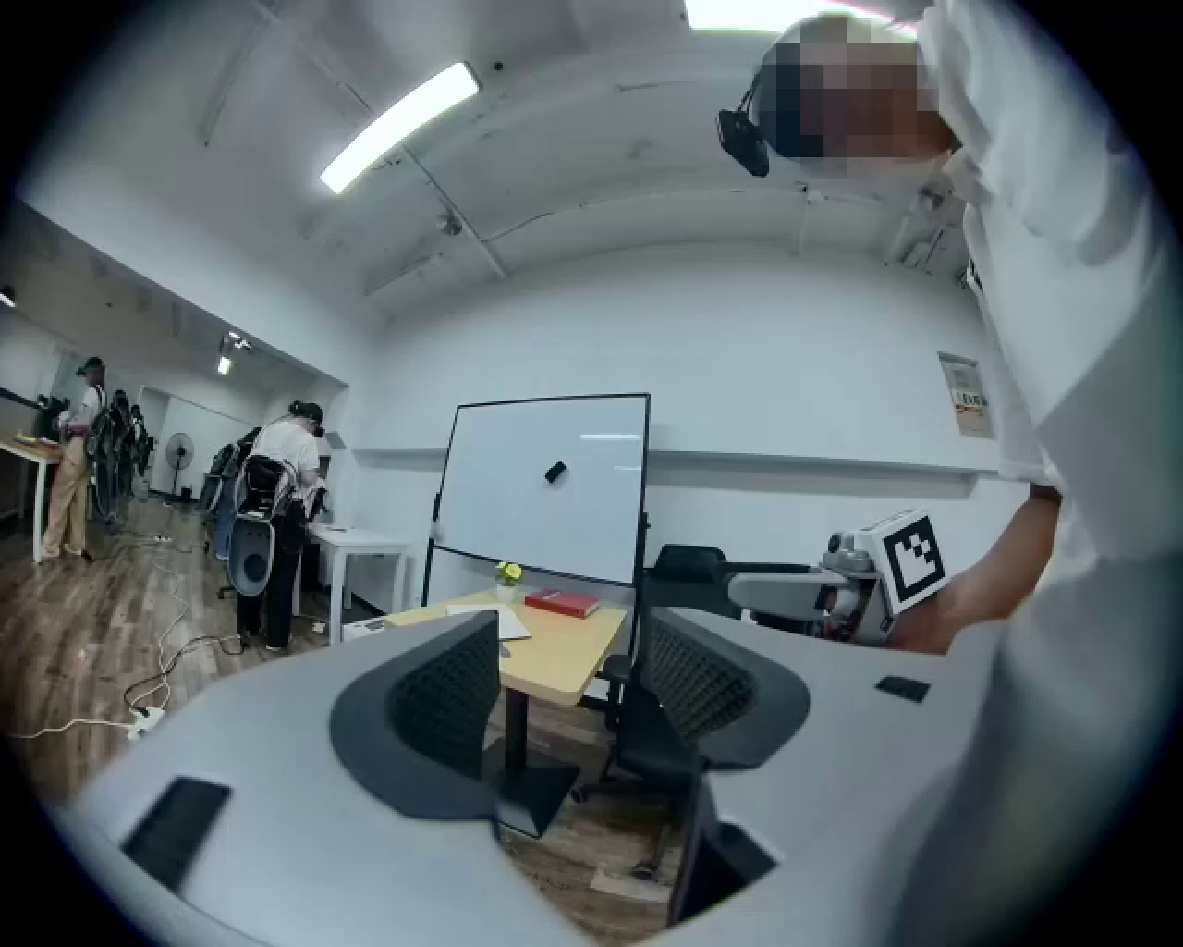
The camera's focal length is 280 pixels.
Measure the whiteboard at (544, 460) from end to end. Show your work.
Real size ≈ 87.7 cm
Edges: (533, 566), (551, 400)
Size in pixels = √((551 - 533)² + (566 - 400)²) = 167 px
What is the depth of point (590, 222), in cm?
165.2
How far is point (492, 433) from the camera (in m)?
1.578
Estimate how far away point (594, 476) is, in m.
1.330
